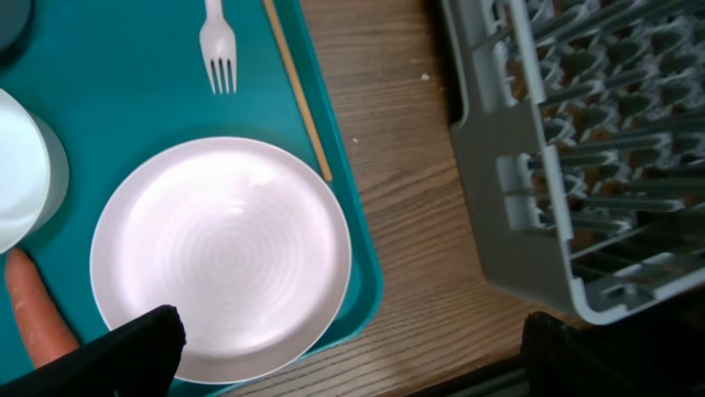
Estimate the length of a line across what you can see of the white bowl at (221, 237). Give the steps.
Physical size: about 18.4 cm
Edge pixels: (123, 184), (323, 330)
Size in the image = sqrt((323 - 123)^2 + (330 - 184)^2) = 248 px
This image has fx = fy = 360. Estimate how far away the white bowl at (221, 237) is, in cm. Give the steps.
Depth = focal length * physical size / size in the image = 360 * 18.4 / 248 = 26.7 cm
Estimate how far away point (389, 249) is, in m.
0.322
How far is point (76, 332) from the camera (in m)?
0.263
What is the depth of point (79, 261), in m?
0.262
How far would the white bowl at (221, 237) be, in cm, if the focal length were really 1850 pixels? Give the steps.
Depth = focal length * physical size / size in the image = 1850 * 18.4 / 248 = 137.3 cm
